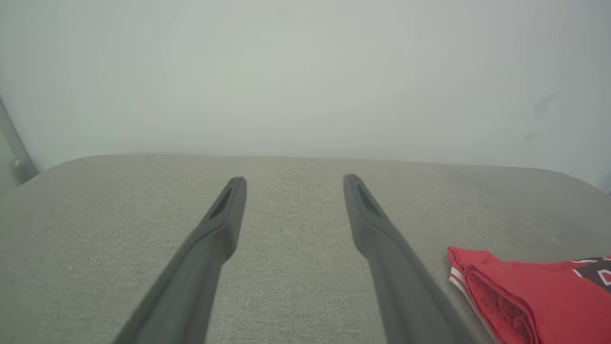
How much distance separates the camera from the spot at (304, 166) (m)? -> around 0.443m
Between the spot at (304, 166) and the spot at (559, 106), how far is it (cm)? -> around 79.1cm
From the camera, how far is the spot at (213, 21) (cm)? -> around 51.5cm
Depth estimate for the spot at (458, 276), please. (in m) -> around 0.260m
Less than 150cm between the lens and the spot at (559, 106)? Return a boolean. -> true
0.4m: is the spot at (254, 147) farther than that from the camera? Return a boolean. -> true
